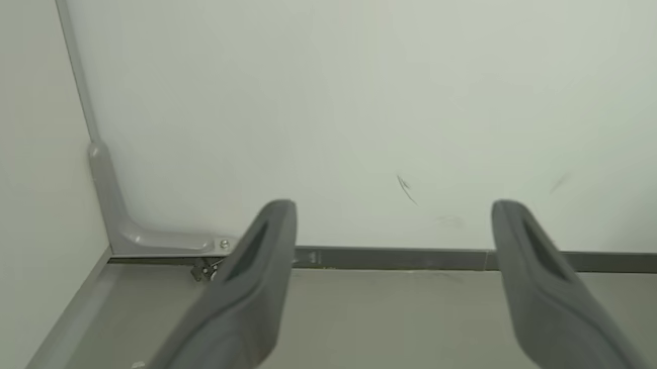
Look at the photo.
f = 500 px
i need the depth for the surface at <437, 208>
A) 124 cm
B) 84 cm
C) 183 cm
B
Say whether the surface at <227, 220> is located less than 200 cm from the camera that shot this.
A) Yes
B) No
A
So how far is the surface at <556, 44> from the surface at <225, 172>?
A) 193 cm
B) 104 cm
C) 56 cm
C
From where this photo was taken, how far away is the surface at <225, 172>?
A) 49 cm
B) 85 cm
B
